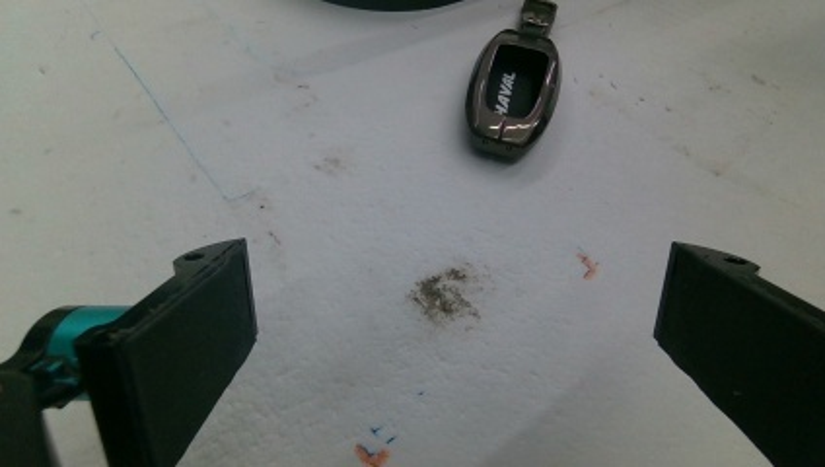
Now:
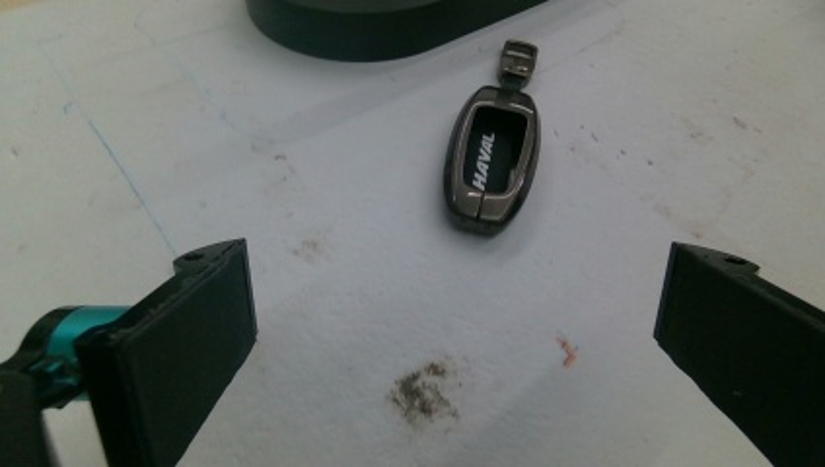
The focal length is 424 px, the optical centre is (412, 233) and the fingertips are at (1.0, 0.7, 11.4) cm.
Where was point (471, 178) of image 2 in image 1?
[493, 106]
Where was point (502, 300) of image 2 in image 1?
[523, 218]
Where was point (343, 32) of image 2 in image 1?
out of view
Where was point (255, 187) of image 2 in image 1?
[278, 111]
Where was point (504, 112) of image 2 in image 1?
[525, 50]
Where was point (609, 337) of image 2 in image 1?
[630, 256]
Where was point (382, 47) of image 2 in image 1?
out of view
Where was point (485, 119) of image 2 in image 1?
[506, 60]
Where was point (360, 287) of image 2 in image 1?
[382, 200]
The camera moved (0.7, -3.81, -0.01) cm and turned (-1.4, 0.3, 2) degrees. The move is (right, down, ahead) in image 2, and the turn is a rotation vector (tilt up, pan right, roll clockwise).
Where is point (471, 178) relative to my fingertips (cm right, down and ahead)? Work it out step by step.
Same point in image 1: (493, 106)
Lens distortion: small
With the camera's turn undone = (493, 106) rotated by (1.4, -0.3, -2) degrees = (487, 92)
Disparity in y = 92 - 178 = -86 px
Pixels from centre = 92 - 233 = -141 px
Depth = (focal length * move down - pixels from centre * move ahead) / disparity = (424 * (-3.81) - (-141) * (-0.01)) / (-86) = (-1615.44 - 1.41) / (-86) = -1616.85 / (-86) = 18.8 cm
Right of the camera = (x - centre x) * depth / focal length = (471 - 412) * 18.8 / 424 = 2.6 cm
Down from the camera = (y - centre y) * depth / focal length = (178 - 233) * 18.8 / 424 = -2.4 cm
From the fingertips = (right, down, depth) - fingertips = (2.6, -2.4, 18.8) - (1.0, 0.7, 11.4) = (1.6, -3.1, 7.4) cm
Between the fingers? no
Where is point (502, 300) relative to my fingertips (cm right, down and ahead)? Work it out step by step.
Same point in image 1: (523, 218)
Lens distortion: small
With the camera's turn undone = (523, 218) rotated by (1.4, -0.3, -2) degrees = (520, 204)
Disparity in y = 204 - 300 = -96 px
Pixels from centre = 204 - 233 = -29 px
Depth = (focal length * move down - pixels from centre * move ahead) / disparity = (424 * (-3.81) - (-29) * (-0.01)) / (-96) = (-1615.44 - 0.29) / (-96) = -1615.73 / (-96) = 16.8 cm
Right of the camera = (x - centre x) * depth / focal length = (502 - 412) * 16.8 / 424 = 3.6 cm
Down from the camera = (y - centre y) * depth / focal length = (300 - 233) * 16.8 / 424 = 2.7 cm
From the fingertips = (right, down, depth) - fingertips = (3.6, 2.7, 16.8) - (1.0, 0.7, 11.4) = (2.6, 2.0, 5.4) cm
Between the fingers? no
